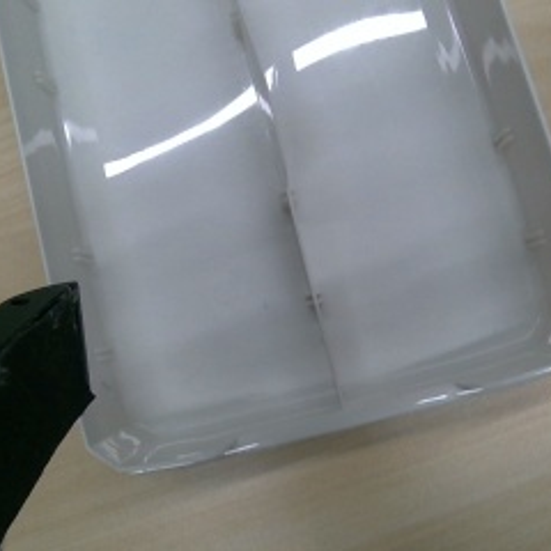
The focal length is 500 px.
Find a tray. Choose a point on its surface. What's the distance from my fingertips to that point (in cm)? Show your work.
Where the fingertips would meet: pixel (320, 308), depth ~ 11.4 cm
Tray: pixel (171, 285), depth ~ 19.2 cm
Forward = object depth - fingertip depth = 19.2 - 11.4 = 7.8 cm
Right of the fingertips ~ -5.1 cm
Down from the fingertips ~ -0.4 cm
Distance = sqrt(forward**2 + right**2 + down**2) = sqrt(7.8**2 + (-5.1)**2 + (-0.4)**2) = 9.3 cm
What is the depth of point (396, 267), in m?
0.185
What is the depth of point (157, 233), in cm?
19.4
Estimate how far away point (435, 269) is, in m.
0.184
